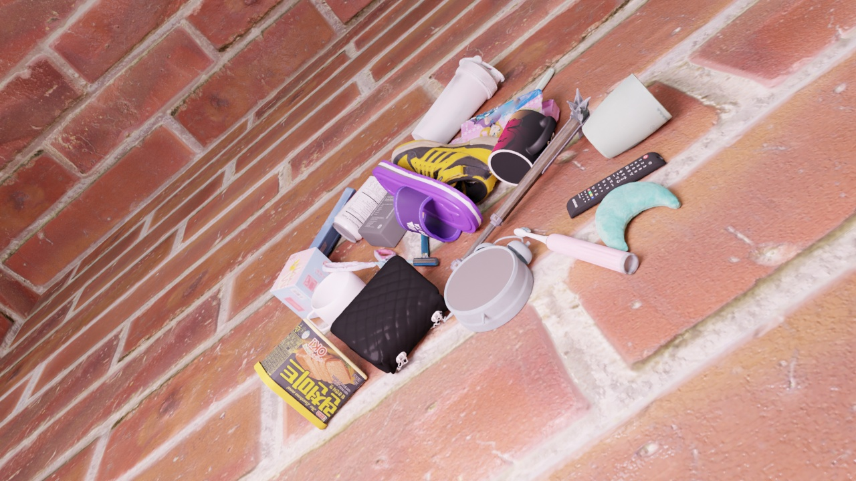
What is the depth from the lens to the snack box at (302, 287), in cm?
114.9
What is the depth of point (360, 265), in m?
1.05
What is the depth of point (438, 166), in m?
1.05
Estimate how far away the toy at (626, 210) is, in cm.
78.8
